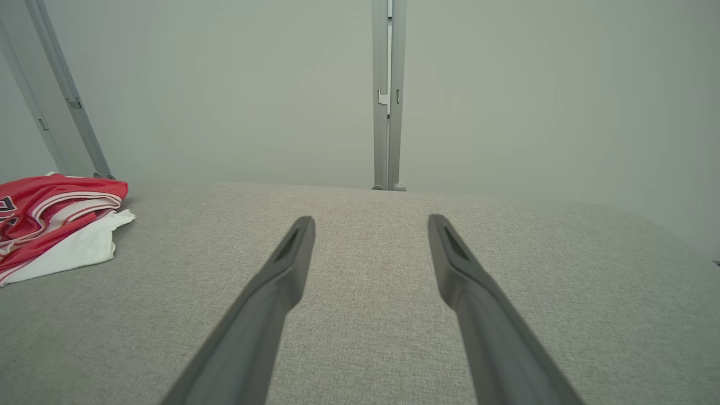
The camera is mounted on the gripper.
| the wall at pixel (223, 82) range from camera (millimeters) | 693 |
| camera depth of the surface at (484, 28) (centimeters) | 53.1 |
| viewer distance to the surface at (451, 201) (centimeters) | 45.1 |
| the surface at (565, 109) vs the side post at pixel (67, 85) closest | surface at (565, 109) |
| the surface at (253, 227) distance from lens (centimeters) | 38.1 |
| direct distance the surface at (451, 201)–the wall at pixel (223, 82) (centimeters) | 61.8 |
